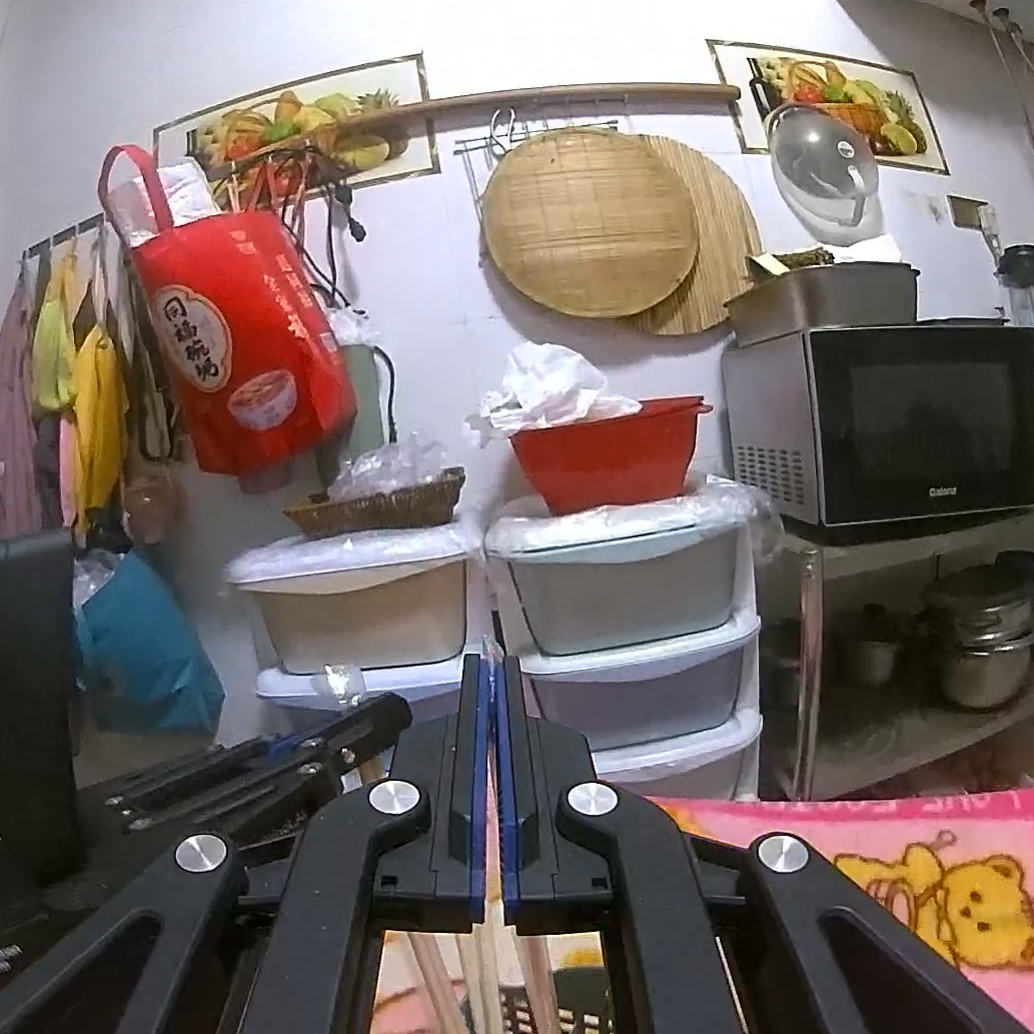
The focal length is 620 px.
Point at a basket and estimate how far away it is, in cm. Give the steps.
Pixel: (419, 504)
Endpoints: (297, 526), (459, 493)
Size in pixels = √((459 − 297)² + (526 − 493)²) = 165 px
True size ≈ 22.8 cm
Depth = focal length × true size ÷ size in pixels = 620 × 22.8 ÷ 165 = 85.7 cm
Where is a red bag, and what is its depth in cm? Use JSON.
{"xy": [246, 342], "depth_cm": 80.3}
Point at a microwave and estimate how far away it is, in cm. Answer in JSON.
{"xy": [920, 418], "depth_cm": 65.9}
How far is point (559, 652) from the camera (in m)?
0.786
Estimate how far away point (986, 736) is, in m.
0.719
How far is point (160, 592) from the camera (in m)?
1.002
